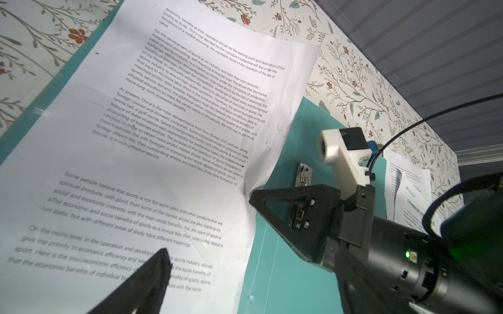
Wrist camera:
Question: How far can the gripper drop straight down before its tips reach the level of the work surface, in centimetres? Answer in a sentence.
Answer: I'd estimate 9.9 cm.

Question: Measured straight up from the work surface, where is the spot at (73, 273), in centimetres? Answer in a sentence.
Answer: Its height is 0.0 cm.

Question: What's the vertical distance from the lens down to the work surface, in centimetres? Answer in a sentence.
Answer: The camera is at 19.1 cm.

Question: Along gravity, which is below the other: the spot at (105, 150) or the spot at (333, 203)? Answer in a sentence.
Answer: It's the spot at (105, 150).

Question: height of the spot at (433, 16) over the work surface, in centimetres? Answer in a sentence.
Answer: Its height is 11.2 cm.

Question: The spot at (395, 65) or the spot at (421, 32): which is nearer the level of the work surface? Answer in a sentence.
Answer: The spot at (395, 65) is lower.

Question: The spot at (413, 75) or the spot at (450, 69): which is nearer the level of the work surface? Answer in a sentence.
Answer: The spot at (413, 75) is lower.

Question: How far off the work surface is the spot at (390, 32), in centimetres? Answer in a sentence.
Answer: Its height is 4.7 cm.

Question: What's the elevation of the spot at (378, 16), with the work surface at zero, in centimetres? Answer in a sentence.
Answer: Its height is 4.7 cm.

